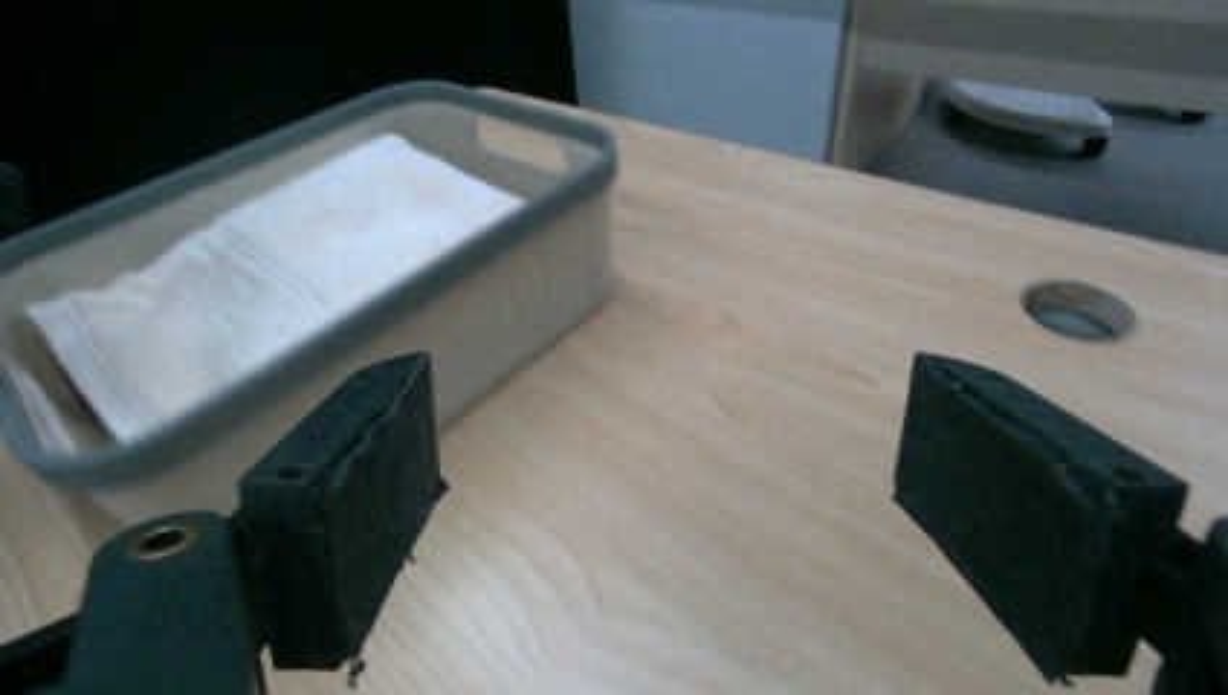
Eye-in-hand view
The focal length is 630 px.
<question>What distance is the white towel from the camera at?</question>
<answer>30.8 centimetres</answer>
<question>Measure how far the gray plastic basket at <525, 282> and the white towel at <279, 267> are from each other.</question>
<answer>12.6 centimetres</answer>
